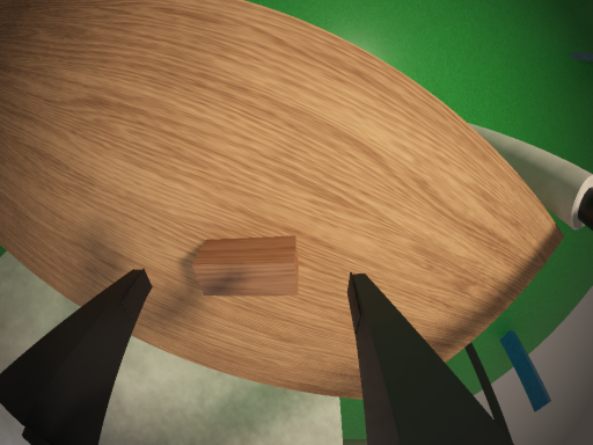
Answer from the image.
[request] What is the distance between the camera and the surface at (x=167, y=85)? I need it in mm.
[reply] 174 millimeters or so.
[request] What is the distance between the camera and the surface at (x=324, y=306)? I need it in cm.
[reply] 29.3 centimeters from the camera.
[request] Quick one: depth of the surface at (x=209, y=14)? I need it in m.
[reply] The depth is 0.146 meters.
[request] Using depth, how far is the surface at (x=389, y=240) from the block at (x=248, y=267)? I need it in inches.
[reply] I'd say 5.6 inches.
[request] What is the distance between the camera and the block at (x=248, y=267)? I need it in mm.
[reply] The depth is 212 millimeters.
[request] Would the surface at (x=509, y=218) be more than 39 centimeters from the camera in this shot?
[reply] No.
